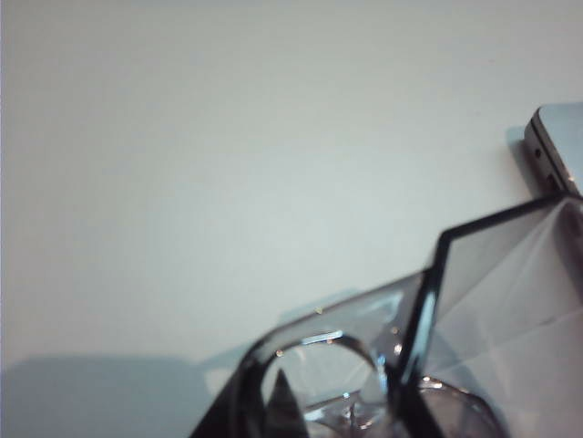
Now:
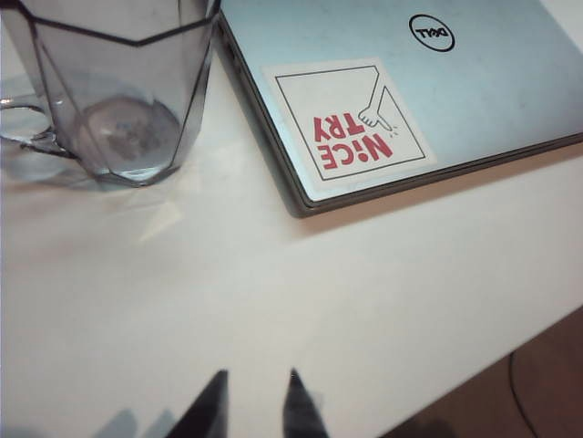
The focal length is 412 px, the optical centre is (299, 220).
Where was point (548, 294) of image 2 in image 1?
out of view
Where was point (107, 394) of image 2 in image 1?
out of view
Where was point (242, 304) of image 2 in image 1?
out of view
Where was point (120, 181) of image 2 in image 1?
out of view
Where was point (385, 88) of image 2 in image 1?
out of view
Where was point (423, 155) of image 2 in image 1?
out of view
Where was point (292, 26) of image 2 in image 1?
out of view
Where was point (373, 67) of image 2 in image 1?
out of view
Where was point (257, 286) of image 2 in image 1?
out of view
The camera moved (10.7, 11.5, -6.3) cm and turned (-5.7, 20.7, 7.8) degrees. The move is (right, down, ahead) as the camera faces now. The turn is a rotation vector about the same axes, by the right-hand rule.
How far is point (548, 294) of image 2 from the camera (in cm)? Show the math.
Match in image 1: out of view, so can't triangulate
Estimated depth ≈ 26.7 cm
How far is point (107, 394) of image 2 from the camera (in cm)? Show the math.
Match in image 1: out of view, so can't triangulate
Estimated depth ≈ 17.5 cm
